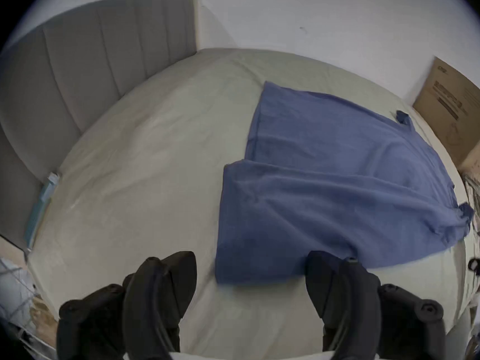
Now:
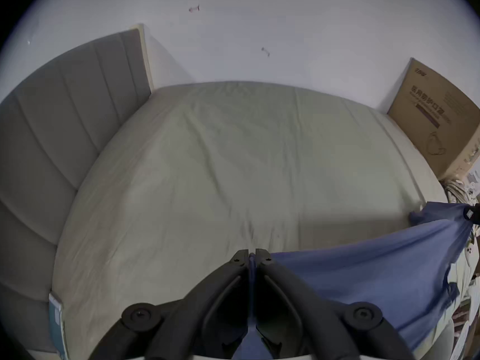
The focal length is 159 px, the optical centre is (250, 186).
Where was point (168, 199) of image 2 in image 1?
[219, 93]
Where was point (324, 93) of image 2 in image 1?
[353, 74]
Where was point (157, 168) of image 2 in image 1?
[209, 80]
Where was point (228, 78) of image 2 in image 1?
[268, 48]
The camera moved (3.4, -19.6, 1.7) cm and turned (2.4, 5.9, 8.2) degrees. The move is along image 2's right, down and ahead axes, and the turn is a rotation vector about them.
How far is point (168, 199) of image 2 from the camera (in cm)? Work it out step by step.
Match in image 1: (219, 93)
Lens distortion: too large to triangulate
Estimated depth ≈ 27.6 cm
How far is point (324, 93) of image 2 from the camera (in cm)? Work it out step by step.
Match in image 1: (353, 74)
Lens distortion: too large to triangulate
Estimated depth ≈ 71.4 cm
